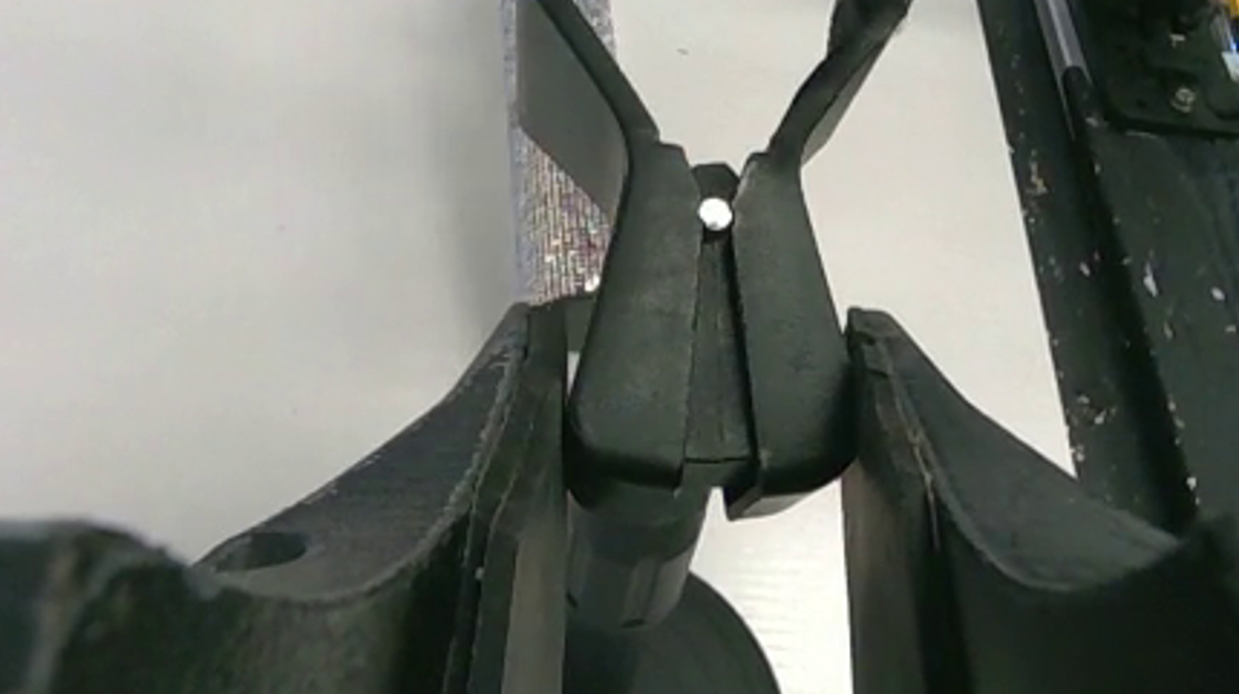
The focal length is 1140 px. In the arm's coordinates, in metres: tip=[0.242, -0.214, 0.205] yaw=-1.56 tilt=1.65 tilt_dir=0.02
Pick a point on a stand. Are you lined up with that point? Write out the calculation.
Stand: pixel (678, 692)
Spot straight below the gripper: (712, 331)
Gap right in the picture ~ 0.015 m, ignoring height (the point only appears left of the landing spot because of the viewpoint)
Gap up in the picture ~ 0.023 m, ignoring height (the point only appears below the landing spot because of the viewpoint)
Picture right, in the arm's axes = (cos(yaw), sin(yaw)) = (cos(-1.56), sin(-1.56)) = (0.011, -1.000)
Picture up, in the arm's axes = (-sin(yaw), cos(yaw)) = (1.000, 0.011)
Move = gap right * picture right + gap up * picture up = 0.015 * (0.011, -1.000) + 0.023 * (1.000, 0.011) = (0.023, -0.015) m
Target = tip + move = (0.242, -0.214) + (0.023, -0.015) = (0.265, -0.229) m
Distance to move = sqrt(0.023**2 + (-0.015)**2) = 0.027 m
Lined up (within 0.02 m)? 0.027 >= 0.02, so no
